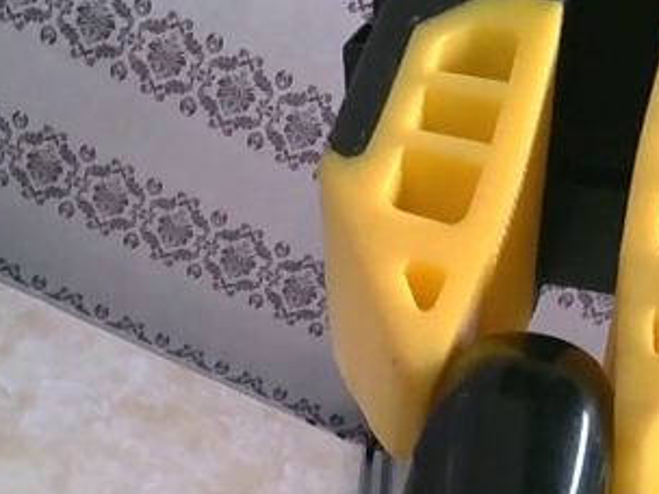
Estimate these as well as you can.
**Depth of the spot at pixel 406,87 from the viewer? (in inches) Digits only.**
5

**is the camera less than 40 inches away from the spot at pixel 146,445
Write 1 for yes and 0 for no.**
1

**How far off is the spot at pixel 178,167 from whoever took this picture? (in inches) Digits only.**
28

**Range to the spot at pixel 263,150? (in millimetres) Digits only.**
708

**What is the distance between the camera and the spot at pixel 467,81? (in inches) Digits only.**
5

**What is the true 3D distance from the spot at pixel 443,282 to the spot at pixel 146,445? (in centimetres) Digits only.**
55

